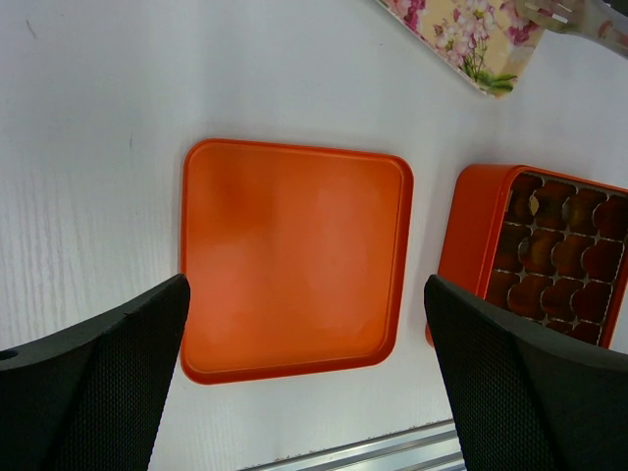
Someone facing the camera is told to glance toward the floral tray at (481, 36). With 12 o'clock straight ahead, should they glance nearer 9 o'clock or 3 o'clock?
9 o'clock
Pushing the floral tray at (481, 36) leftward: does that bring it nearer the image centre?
yes
